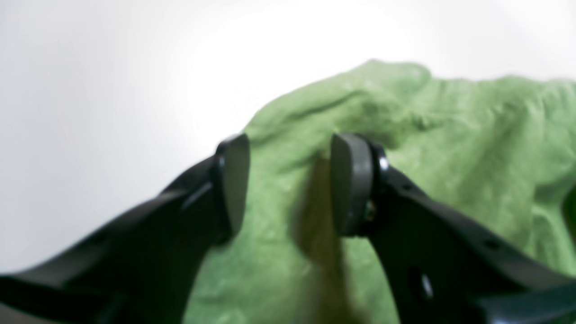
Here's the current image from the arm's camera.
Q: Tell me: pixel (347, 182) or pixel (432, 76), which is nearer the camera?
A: Pixel (347, 182).
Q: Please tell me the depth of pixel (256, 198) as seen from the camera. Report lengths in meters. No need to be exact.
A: 0.11 m.
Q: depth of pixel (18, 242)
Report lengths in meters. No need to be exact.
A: 0.10 m.
